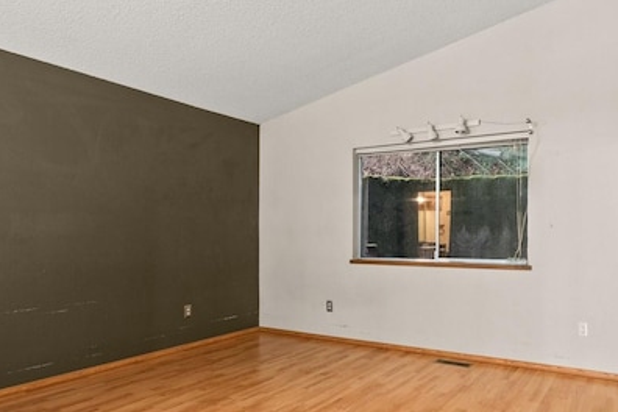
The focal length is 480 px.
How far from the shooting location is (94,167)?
4.33 metres

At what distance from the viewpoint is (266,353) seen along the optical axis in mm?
4713

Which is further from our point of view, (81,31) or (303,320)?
(303,320)

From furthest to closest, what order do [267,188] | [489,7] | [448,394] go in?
[267,188] → [489,7] → [448,394]

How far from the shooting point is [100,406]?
3355mm

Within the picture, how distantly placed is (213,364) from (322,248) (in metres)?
1.70

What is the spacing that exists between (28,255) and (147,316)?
115cm

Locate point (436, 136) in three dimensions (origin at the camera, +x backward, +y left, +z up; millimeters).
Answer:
(-4591, -1236, 664)

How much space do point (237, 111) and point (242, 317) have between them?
231 centimetres

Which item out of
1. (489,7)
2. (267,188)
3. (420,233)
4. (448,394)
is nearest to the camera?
(448,394)

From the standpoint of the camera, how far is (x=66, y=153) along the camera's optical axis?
4.17 m

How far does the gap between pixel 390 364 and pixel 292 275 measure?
1.76 metres

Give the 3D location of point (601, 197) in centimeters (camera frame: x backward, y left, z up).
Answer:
(-367, -238, 7)

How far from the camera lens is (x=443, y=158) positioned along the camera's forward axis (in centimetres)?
469

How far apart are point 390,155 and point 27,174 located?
3.17 m

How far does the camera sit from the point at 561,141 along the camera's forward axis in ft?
12.8

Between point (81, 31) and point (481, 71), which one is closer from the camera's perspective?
point (81, 31)

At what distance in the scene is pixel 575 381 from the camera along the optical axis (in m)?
3.50

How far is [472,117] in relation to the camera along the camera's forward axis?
4.40 metres

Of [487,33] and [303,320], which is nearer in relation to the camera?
[487,33]

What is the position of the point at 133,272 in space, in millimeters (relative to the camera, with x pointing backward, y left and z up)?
(-4559, 1560, -615)

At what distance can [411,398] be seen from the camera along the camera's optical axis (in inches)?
128

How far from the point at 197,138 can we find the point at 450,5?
9.12 ft
